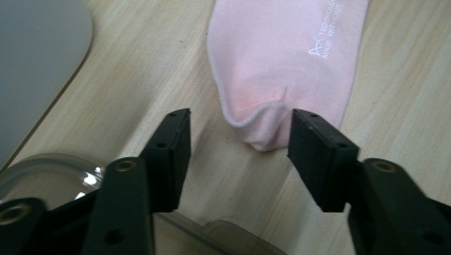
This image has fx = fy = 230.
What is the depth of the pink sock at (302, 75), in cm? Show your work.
Physical size ≈ 7.4 cm
Edge pixels: (213, 75), (353, 75)
Size in the image = 353 - 213 = 140 px
Distance from the camera = focal length × physical size / size in the image = 230 × 7.4 / 140 = 12.2 cm
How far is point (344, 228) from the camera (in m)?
0.107
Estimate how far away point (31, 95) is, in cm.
10.8
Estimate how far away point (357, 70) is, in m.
0.122
